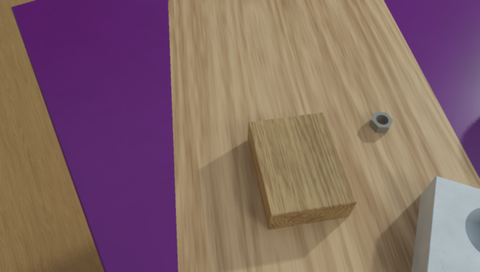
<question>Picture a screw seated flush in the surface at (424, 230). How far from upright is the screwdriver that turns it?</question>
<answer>Approx. 90°.</answer>
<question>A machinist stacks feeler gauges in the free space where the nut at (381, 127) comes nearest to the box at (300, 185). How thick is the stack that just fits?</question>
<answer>Approx. 0.054m.</answer>
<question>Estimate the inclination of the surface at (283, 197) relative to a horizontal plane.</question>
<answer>Approx. 0°.</answer>
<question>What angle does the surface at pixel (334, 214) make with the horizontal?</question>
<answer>Approx. 90°.</answer>
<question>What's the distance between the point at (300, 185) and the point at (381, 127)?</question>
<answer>Approx. 0.120m.</answer>
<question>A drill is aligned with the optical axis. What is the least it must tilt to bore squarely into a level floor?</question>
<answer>Approx. 35°.</answer>
